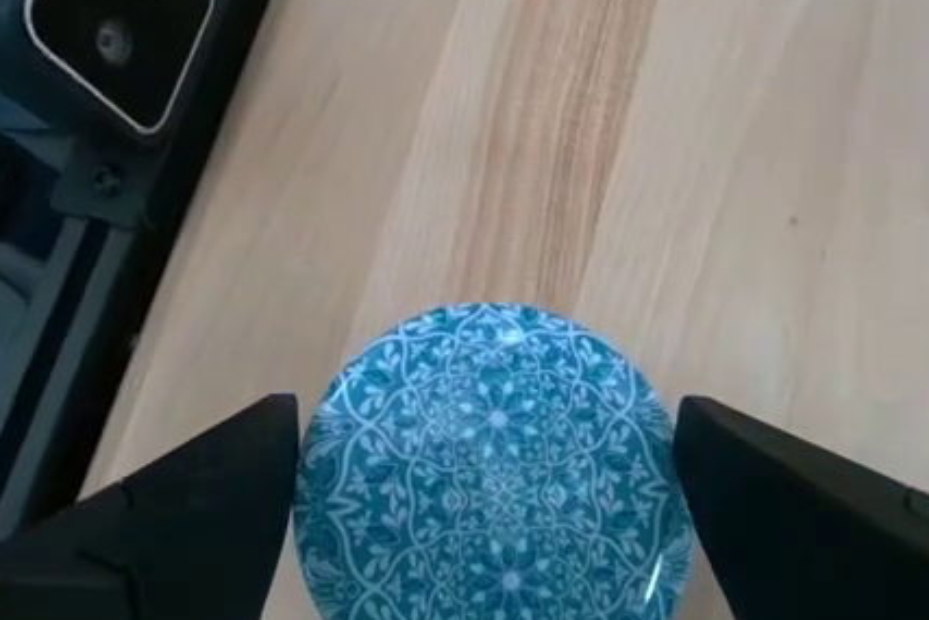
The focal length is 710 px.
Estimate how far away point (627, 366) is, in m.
0.108
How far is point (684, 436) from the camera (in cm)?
10.3
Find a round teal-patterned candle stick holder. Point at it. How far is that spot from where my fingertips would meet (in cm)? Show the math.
Where the fingertips would meet: at (499, 428), depth ~ 10.9 cm
Round teal-patterned candle stick holder: at (492, 516), depth ~ 9.9 cm
Forward = object depth - fingertip depth = 9.9 - 10.9 = -1.0 cm
Right of the fingertips ~ -0.2 cm
Down from the fingertips ~ 1.1 cm
Straight-line distance = sqrt(forward**2 + right**2 + down**2) = sqrt((-1.0)**2 + (-0.2)**2 + 1.1**2) = 1.5 cm
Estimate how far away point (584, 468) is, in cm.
10.1
